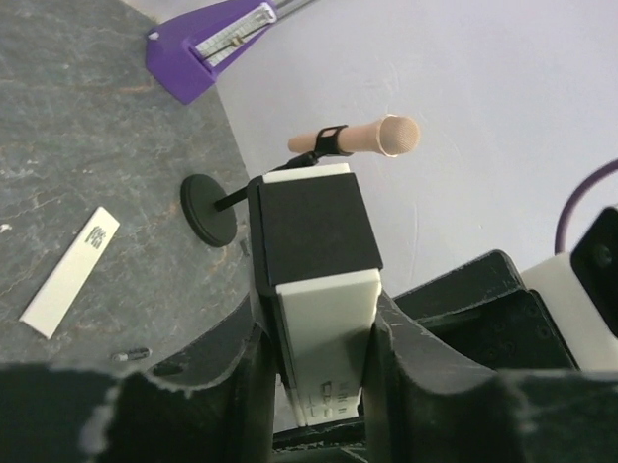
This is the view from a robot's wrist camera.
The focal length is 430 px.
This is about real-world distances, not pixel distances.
Prompt: Calculate the distance from the spot at pixel [187, 156] to the spot at pixel [486, 75]. Tell me briefly.
Response: Straight line: 0.527 m.

Prompt: Which is at a greater distance from the camera, the spot at pixel [322, 50] or the spot at pixel [8, 387]? Answer in a sentence.
Response: I think the spot at pixel [322, 50].

Prompt: Tell me if the spot at pixel [80, 320] is farther away than the spot at pixel [187, 156]. Write 1 for yes and 0 for no.
Response: 0

